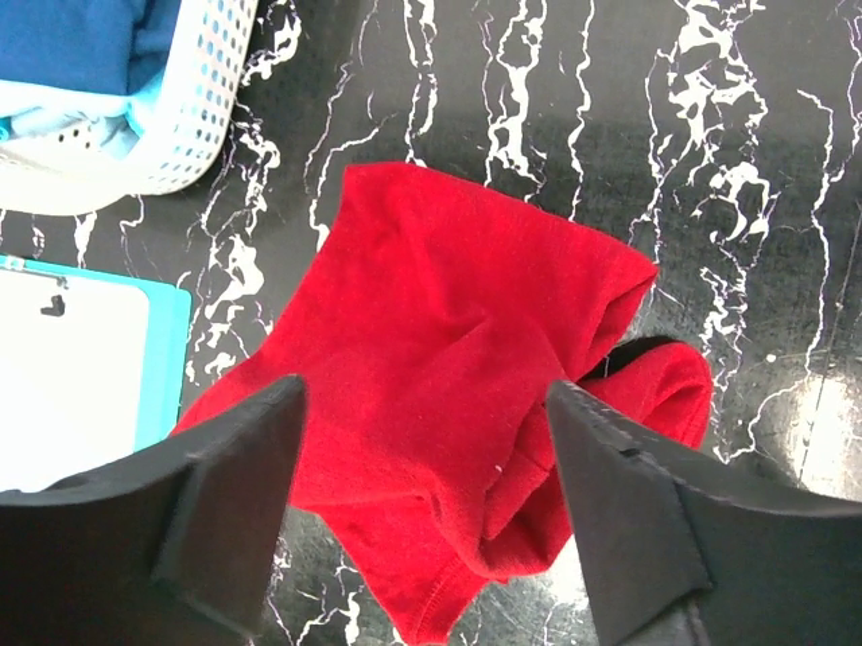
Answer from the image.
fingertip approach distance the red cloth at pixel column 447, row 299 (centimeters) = 9.3
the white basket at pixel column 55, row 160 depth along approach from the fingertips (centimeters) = 22.6
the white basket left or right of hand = left
